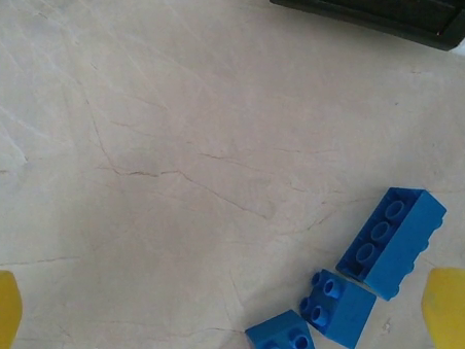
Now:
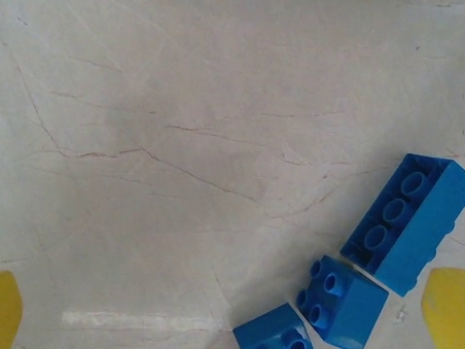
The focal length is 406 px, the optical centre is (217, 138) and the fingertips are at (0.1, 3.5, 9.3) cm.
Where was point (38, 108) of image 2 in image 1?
[100, 133]
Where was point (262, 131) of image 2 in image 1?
[274, 162]
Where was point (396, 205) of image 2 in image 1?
[381, 227]
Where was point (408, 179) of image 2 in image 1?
[391, 206]
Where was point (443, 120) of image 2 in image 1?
[418, 162]
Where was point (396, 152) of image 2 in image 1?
[381, 186]
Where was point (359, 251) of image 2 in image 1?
[351, 266]
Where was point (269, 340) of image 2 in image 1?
[277, 335]
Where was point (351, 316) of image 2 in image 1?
[346, 316]
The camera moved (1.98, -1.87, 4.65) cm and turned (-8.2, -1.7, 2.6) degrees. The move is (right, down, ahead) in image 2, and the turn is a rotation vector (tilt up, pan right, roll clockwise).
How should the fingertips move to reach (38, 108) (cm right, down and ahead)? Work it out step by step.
Same point in image 1: (100, 133)
Lens distortion: small
Corrected for the turn = (100, 133) rotated by (8.2, 1.7, -2.6) degrees = (110, 80)
Shift in x = 110 - 38 = 72 px
Pixels from centre = 110 - 217 = -107 px
Depth = (focal length * move right - pixels from centre * move ahead) / shift = (406 * 1.98 - (-107) * 4.65) / 72 = (803.88 - (-497.55)) / 72 = 1301.43 / 72 = 18.1 cm
Right of the camera = (x - centre x) * depth / focal length = (38 - 217) * 18.1 / 406 = -8.0 cm
Down from the camera = (y - centre y) * depth / focal length = (108 - 138) * 18.1 / 406 = -1.3 cm
From the fingertips = (right, down, depth) - fingertips = (-8.0, -1.3, 18.1) - (0.1, 3.5, 9.3) = (-8.1, -4.8, 8.8) cm
Between the fingers? no
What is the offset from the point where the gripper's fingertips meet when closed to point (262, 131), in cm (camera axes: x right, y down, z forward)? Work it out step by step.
Same point in image 1: (274, 162)
Lens distortion: small
Corrected for the turn = (274, 162) rotated by (8.2, 1.7, -2.6) degrees = (286, 101)
Shift in y = 101 - 131 = -30 px
Pixels from centre = 101 - 138 = -37 px
Depth = (focal length * move down - pixels from centre * move ahead) / shift = (406 * (-1.87) - (-37) * 4.65) / (-30) = (-759.22 - (-172.05)) / (-30) = -587.17 / (-30) = 19.6 cm
Right of the camera = (x - centre x) * depth / focal length = (262 - 217) * 19.6 / 406 = 2.2 cm
Down from the camera = (y - centre y) * depth / focal length = (131 - 138) * 19.6 / 406 = -0.3 cm
From the fingertips = (right, down, depth) - fingertips = (2.2, -0.3, 19.6) - (0.1, 3.5, 9.3) = (2.1, -3.8, 10.3) cm
Between the fingers? no
